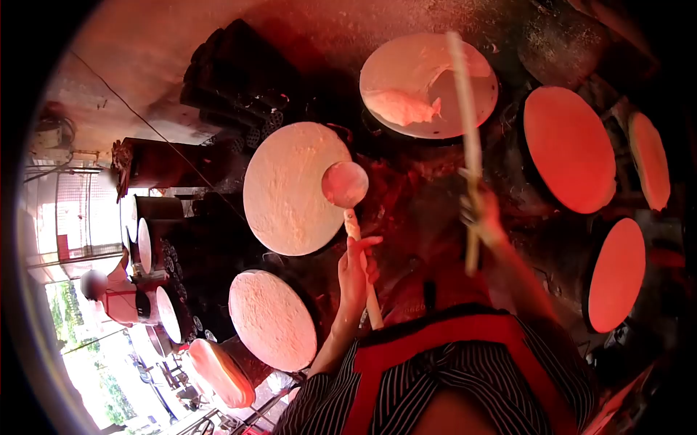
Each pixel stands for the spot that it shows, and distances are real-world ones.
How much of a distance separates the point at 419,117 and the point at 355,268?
15.02 inches

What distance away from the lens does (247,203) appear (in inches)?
25.29

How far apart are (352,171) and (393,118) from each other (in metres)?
0.19

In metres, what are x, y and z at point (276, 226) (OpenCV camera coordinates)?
(-0.244, 0.008, 0.602)

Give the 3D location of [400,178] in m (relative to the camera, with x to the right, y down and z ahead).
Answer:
(0.184, -0.217, 1.054)

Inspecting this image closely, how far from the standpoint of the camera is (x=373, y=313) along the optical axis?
0.35m

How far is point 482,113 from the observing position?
0.44 m

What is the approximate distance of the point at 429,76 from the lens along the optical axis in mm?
478

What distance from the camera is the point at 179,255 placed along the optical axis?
3.573ft

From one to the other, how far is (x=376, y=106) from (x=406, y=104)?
0.08 meters

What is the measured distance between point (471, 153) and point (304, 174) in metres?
0.41

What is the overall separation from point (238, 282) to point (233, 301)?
94mm

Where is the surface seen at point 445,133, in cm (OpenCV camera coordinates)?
(19.8, -21.5, 47.4)

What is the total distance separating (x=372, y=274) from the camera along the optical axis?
38.8 cm

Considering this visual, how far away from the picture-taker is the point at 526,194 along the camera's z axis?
561 mm

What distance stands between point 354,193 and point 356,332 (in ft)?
0.91

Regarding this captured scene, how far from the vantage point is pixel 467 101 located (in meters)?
0.38

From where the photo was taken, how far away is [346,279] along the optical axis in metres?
0.35
